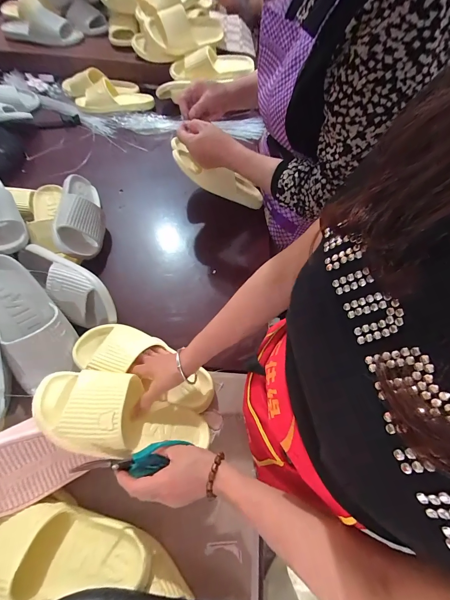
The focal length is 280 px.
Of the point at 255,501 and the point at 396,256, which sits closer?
the point at 396,256

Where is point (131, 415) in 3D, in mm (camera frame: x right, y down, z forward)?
(-143, 175, 428)

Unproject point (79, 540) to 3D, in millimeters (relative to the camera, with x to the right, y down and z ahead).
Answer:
(-196, 324, 379)

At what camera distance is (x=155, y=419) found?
429 millimetres

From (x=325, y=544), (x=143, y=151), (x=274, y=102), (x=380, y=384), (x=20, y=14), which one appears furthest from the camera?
(x=20, y=14)

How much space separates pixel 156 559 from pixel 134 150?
3.150ft

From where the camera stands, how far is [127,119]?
884 mm

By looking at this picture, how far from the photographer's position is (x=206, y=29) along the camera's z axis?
88.4 cm

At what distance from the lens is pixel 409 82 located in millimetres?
324

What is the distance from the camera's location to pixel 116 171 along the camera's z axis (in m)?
0.810

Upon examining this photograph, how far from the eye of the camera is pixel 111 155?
0.844 metres

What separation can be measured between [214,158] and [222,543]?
64.4 cm

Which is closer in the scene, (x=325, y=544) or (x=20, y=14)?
(x=325, y=544)

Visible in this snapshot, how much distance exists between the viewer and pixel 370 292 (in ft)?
0.604

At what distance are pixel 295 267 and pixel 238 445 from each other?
32.8cm

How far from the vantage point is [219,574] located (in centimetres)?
41.3

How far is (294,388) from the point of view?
0.941ft

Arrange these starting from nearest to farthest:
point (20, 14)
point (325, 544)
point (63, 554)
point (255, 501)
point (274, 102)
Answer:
point (325, 544) < point (255, 501) < point (63, 554) < point (274, 102) < point (20, 14)

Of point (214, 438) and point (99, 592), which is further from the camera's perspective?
point (214, 438)

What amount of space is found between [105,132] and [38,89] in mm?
341

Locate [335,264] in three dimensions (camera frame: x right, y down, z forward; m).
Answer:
(0.079, -0.025, 0.201)

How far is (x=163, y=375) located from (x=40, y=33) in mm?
1350

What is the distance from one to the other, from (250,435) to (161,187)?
26.13 inches
